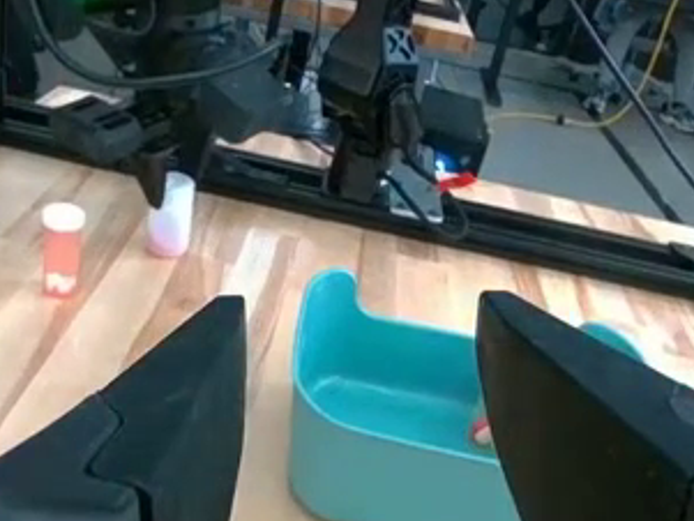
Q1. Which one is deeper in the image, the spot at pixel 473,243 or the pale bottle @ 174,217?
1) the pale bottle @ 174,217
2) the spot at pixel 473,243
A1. 2

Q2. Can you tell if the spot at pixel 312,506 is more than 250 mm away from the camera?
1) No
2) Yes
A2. 2

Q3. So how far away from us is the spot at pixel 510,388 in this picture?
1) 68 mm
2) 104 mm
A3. 2

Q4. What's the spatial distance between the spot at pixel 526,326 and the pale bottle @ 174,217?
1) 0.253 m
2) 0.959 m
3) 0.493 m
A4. 3

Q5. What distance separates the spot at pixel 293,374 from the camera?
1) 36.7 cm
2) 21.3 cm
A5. 1

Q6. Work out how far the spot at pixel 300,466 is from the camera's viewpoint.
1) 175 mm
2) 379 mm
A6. 2

